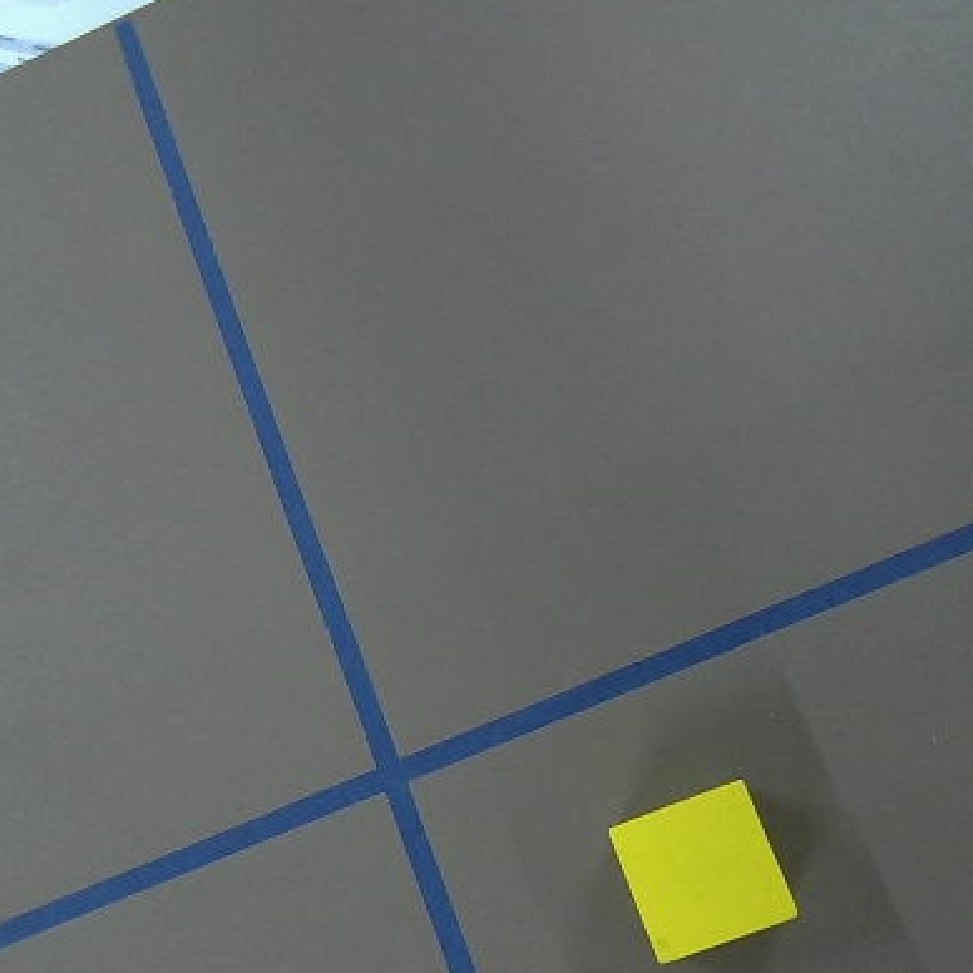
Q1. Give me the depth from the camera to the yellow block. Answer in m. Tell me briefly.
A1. About 0.402 m from the camera.

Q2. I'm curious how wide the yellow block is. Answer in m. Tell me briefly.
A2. Just about 0.050 m.

